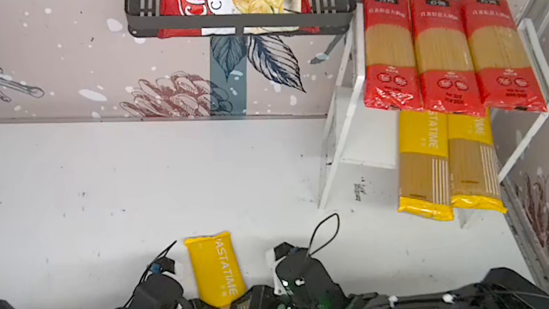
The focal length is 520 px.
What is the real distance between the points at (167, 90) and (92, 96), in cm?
17.8
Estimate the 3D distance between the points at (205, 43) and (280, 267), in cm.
57.1
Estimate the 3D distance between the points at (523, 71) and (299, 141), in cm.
52.8
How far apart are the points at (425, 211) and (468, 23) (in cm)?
34.0
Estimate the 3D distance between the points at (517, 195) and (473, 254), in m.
0.234
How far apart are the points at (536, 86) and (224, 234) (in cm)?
58.2
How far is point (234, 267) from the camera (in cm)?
96.3
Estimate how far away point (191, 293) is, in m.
0.952
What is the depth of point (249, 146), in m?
1.189
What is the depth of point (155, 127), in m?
1.265
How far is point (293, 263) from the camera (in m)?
0.754
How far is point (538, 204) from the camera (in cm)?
107.1
